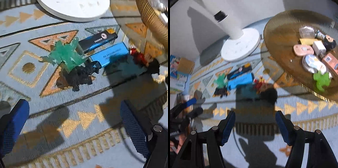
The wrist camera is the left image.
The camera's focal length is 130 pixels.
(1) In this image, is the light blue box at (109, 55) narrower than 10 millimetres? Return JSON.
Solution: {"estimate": false}
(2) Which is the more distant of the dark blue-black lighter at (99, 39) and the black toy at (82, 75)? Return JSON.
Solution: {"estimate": "dark blue-black lighter"}
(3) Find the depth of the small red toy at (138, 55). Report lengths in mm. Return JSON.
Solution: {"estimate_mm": 218}
